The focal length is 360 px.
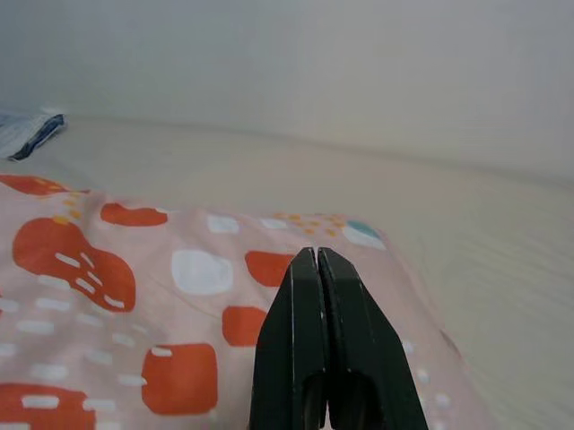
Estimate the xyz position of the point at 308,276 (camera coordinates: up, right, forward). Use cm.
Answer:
(-1.6, 0.5, 8.6)

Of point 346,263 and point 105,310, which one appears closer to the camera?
point 346,263

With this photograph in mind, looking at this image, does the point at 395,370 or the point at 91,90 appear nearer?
the point at 395,370

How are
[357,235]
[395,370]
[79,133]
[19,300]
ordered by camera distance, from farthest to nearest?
[79,133] > [357,235] > [19,300] > [395,370]

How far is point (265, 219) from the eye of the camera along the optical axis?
37.3 centimetres

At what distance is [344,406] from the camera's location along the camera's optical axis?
0.235 ft

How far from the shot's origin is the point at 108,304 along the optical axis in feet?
0.73

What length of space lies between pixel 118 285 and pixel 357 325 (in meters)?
0.21

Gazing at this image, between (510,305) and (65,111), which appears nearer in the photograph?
(510,305)

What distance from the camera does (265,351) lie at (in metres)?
0.07

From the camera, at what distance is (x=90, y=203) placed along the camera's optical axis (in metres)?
0.28

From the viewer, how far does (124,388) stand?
0.19 m

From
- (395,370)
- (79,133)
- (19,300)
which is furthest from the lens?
(79,133)

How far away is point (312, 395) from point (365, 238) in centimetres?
31.7

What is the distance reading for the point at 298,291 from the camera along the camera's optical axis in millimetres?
82

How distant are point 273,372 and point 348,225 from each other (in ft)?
1.11

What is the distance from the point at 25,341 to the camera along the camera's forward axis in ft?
0.58

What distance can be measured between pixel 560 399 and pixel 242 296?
356mm

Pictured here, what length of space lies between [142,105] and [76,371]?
0.78 meters

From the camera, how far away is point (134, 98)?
0.84m

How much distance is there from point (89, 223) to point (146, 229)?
0.04 metres

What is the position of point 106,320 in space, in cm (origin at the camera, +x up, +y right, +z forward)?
(-6.5, -10.6, 21.3)

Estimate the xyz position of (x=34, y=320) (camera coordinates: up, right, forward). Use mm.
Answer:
(-56, -127, 183)
